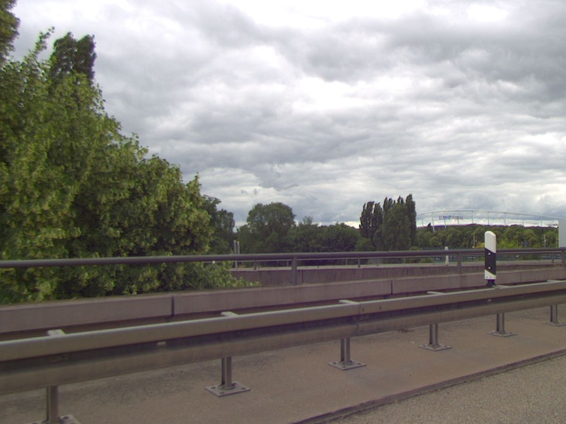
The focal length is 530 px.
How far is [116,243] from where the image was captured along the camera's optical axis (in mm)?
8138

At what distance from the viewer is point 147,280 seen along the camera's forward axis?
7920mm

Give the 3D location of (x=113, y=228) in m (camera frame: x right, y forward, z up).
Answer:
(-2.39, 7.78, -0.23)

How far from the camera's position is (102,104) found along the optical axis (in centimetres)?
934

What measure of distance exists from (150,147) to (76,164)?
4.33 ft

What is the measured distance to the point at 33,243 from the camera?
652cm

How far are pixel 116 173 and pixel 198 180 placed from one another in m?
1.30

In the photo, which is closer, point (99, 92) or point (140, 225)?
point (140, 225)

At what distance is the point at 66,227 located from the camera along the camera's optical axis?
24.2 feet

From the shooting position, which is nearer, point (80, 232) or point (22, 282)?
point (22, 282)

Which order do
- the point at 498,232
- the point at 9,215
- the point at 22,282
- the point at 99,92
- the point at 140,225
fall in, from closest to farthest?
the point at 498,232 < the point at 22,282 < the point at 9,215 < the point at 140,225 < the point at 99,92

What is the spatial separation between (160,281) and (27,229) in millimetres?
2384

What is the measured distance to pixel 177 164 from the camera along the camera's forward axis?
29.9 feet

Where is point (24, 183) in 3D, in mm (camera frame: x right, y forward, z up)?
(-3125, 6768, 332)

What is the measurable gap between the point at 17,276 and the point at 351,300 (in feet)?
13.2

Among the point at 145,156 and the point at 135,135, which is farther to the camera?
the point at 145,156

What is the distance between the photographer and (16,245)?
21.8ft

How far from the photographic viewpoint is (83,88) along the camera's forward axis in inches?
365

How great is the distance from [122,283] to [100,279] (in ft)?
2.27

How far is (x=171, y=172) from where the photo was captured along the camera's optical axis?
893 centimetres

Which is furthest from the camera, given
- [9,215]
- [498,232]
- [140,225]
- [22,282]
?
[140,225]

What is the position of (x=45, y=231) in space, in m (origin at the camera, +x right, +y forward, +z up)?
(-2.81, 6.59, -0.22)

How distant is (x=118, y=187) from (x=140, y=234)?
919 mm
